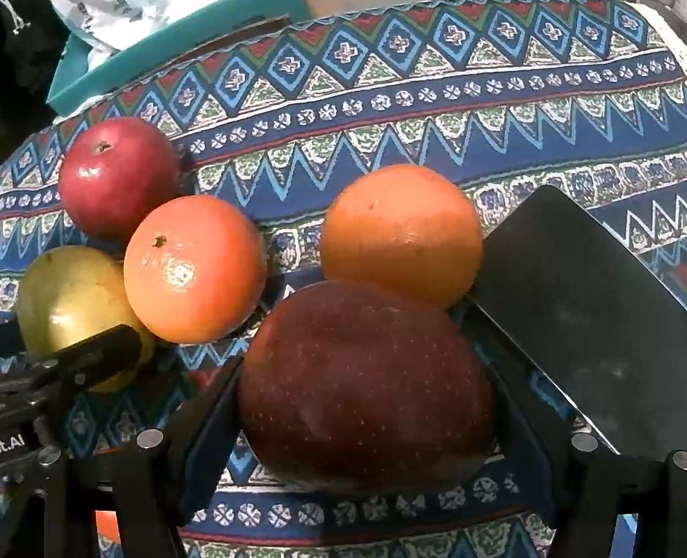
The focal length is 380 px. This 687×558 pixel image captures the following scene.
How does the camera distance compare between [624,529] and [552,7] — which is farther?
[552,7]

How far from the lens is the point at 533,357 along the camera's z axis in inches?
5.51

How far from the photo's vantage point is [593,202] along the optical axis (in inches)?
6.29

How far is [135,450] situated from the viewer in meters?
0.070

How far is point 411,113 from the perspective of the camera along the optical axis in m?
0.199

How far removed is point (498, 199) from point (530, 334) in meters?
0.070

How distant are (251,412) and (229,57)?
0.230m

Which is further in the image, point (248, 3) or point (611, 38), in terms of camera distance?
point (248, 3)

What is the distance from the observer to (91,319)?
13.8cm

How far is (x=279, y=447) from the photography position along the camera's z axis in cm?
8.8

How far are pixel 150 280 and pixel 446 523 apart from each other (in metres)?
0.153

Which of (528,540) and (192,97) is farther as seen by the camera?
(192,97)

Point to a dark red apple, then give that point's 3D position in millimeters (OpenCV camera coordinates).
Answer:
[368, 387], at (5, 24, 83)

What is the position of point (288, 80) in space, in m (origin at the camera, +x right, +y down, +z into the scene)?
(-0.036, -0.123, 0.211)

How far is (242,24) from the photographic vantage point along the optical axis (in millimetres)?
350

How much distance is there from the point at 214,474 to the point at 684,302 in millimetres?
209

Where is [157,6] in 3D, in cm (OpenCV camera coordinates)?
(-24.3, -33.9, 34.4)

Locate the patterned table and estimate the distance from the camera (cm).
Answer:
(567, 116), 17.9 cm

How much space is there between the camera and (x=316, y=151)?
0.202 meters
